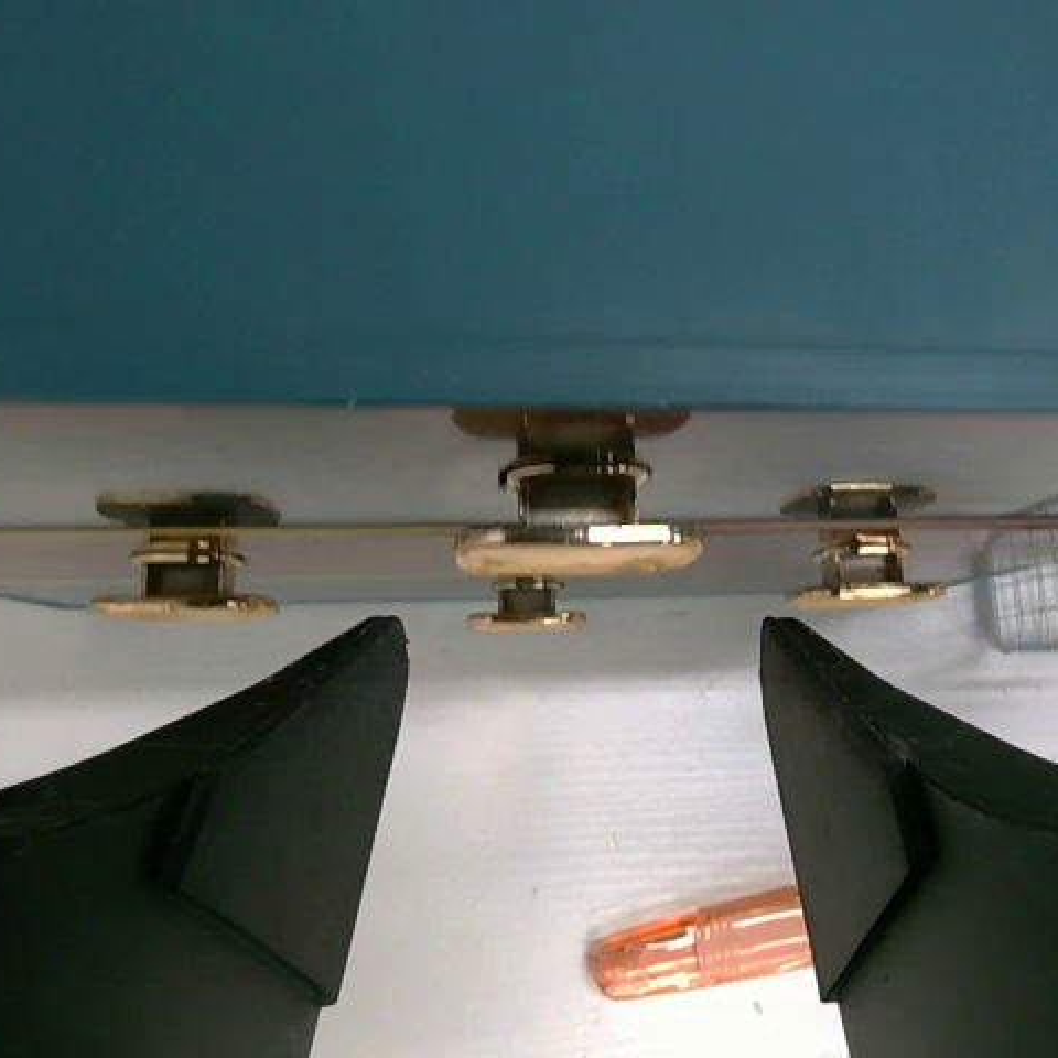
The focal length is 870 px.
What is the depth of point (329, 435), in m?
0.112
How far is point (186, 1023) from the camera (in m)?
0.077
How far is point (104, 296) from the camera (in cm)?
9.9
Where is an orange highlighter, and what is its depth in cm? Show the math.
Position in the image: (748, 937)
Edge pixels: (689, 913), (705, 986)
Size in pixels = √((705 − 689)² + (986 − 913)²) = 75 px
Physical size ≈ 2.6 cm
Depth = focal length × physical size / size in pixels = 870 × 2.6 / 75 = 30.2 cm
